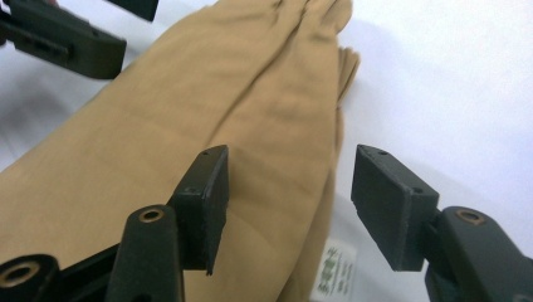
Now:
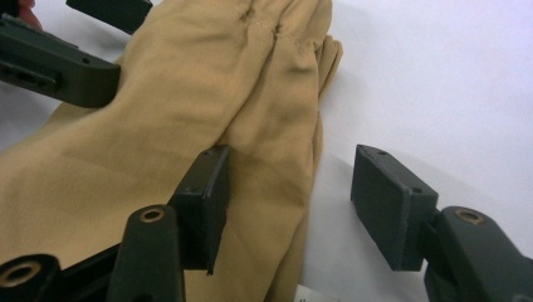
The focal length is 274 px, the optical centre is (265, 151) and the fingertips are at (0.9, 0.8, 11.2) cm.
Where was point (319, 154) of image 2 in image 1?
[339, 149]
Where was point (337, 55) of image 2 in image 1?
[356, 64]
